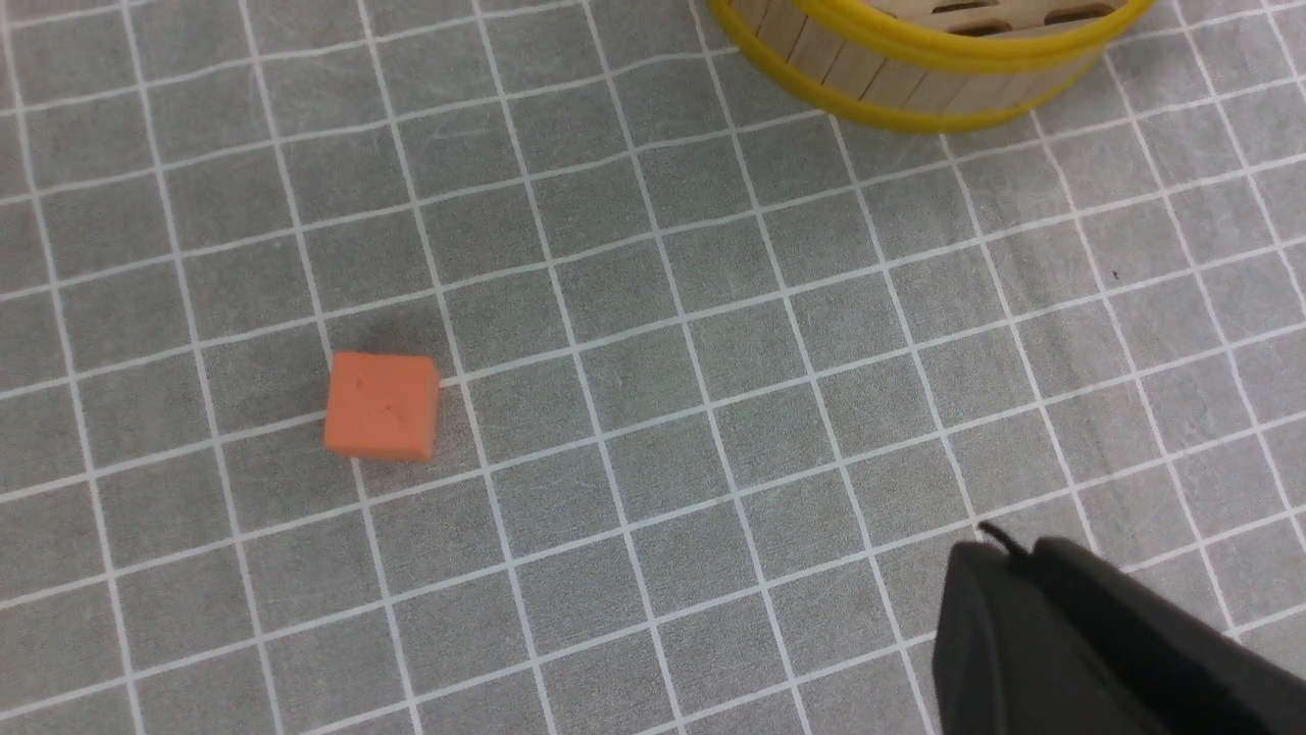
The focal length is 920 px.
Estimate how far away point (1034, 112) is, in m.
0.466
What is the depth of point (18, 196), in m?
0.387
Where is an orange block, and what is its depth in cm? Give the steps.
Position in the image: (383, 396)
Opposite edges: (327, 403), (436, 410)
Size in the image = √((436 - 327)² + (410 - 403)²) = 109 px
True size ≈ 4.0 cm
Distance = focal length · true size / size in the image = 920 · 4.0 / 109 = 33.8 cm
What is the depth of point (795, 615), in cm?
39.1
